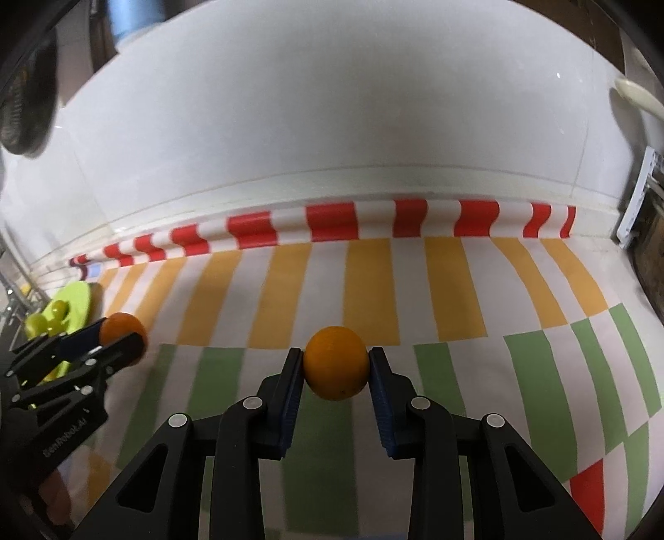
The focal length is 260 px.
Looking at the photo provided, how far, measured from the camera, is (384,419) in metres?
0.07

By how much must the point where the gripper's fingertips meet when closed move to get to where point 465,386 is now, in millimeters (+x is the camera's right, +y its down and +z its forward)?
(77, 24, 2)

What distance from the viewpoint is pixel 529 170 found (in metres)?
0.19

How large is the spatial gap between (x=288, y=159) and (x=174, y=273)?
0.17m

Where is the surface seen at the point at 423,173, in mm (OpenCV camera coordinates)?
(79, -101, 204)

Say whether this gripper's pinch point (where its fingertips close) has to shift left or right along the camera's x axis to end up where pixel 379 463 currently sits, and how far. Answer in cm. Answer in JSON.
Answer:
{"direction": "right", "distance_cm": 2.2}

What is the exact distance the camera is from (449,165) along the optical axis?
197 millimetres

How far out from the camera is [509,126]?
0.16 m

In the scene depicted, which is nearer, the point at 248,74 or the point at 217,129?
the point at 248,74

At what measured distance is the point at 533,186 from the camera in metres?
0.19

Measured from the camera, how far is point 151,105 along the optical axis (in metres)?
0.14

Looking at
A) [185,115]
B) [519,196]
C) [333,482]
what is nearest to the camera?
[333,482]

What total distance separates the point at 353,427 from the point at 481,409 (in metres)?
0.08

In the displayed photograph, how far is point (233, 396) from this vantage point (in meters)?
0.14

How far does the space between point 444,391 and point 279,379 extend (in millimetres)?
98

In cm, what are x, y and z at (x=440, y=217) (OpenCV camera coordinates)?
(9.4, -6.1, 20.9)

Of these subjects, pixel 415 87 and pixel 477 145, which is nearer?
pixel 415 87

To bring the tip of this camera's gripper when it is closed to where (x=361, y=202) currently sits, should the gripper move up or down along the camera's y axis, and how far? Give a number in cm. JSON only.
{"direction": "up", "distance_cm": 10.6}

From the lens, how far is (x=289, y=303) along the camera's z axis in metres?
0.19

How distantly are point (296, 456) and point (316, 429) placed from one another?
20 mm

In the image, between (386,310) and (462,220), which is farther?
(462,220)

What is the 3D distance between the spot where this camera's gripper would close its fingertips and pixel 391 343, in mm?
46

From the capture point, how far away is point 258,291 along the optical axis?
202mm

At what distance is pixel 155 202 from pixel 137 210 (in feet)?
0.12

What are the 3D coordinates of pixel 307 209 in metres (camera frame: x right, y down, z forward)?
(-0.024, -0.065, 0.209)

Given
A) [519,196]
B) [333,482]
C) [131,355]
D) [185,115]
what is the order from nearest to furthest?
1. [333,482]
2. [131,355]
3. [185,115]
4. [519,196]

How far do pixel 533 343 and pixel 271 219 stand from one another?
0.23 meters
